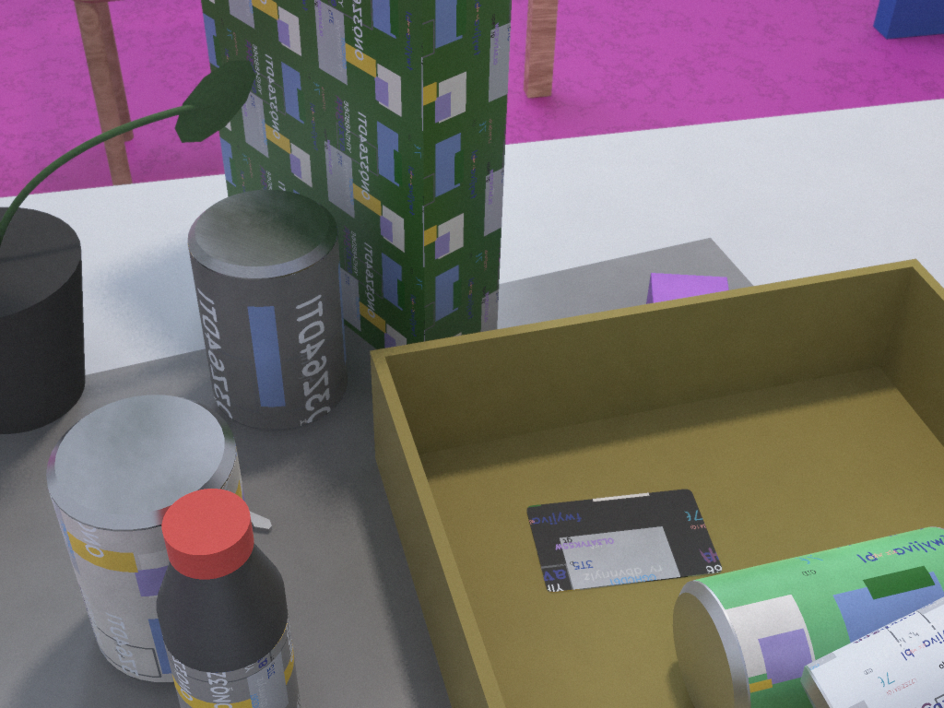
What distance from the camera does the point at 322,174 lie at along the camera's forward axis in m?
0.645

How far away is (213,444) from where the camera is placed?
47.6 cm

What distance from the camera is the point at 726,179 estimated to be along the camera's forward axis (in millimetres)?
834

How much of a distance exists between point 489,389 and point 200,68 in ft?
6.152

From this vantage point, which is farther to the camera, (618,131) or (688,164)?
(618,131)

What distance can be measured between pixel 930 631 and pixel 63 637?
36.7cm

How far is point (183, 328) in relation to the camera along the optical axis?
0.701 metres

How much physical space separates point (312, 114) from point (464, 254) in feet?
0.355

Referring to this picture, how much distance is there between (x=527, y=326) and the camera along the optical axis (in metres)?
0.590

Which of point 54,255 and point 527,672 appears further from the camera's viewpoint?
point 54,255

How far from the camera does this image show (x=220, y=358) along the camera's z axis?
609 millimetres

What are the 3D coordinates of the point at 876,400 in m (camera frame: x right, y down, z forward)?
(0.225, 0.026, 0.660)

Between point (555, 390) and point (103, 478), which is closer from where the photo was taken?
point (103, 478)

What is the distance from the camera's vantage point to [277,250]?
575mm

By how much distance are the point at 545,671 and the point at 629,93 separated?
1.877 m

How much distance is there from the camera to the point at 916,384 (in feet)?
2.128

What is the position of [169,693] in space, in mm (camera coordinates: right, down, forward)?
(-132, 148, 516)
